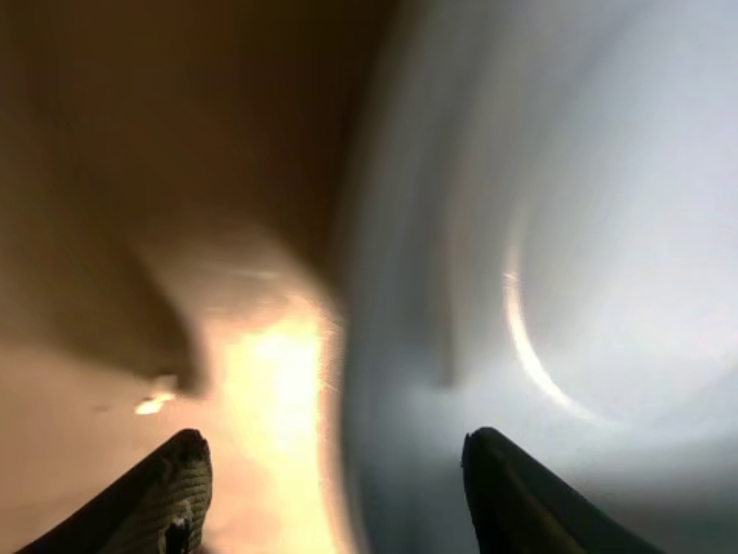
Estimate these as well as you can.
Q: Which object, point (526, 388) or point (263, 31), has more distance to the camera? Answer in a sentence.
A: Point (526, 388) is deeper.
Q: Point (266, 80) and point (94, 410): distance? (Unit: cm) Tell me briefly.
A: Close to 7.4 centimeters.
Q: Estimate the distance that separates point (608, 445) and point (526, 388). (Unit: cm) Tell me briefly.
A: Roughly 3.5 centimeters in a straight line.
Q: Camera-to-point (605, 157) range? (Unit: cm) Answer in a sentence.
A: I'd say 9.9 centimeters.
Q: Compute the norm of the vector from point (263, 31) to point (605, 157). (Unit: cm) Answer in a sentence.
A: I get 6.7 centimeters.
